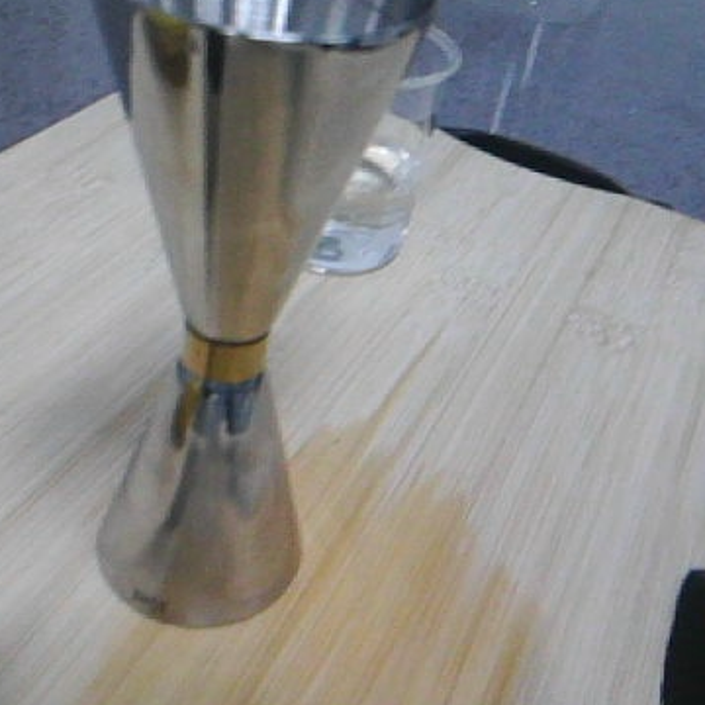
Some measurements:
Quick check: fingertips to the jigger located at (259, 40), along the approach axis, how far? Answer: around 0.018 meters
